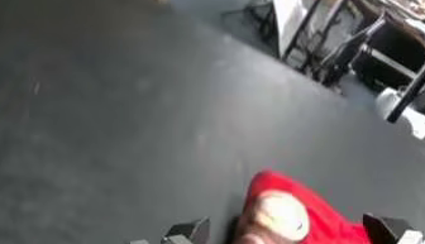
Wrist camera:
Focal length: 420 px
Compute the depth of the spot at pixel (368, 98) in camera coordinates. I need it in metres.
3.428 metres.
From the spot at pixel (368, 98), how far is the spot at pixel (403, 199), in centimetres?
322.0 centimetres.
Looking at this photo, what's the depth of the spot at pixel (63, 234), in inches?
8.8 inches.
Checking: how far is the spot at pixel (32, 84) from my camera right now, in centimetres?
31.0 centimetres.
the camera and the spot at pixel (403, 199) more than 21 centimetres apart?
Yes.
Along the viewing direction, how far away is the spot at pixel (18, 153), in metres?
0.254 metres.
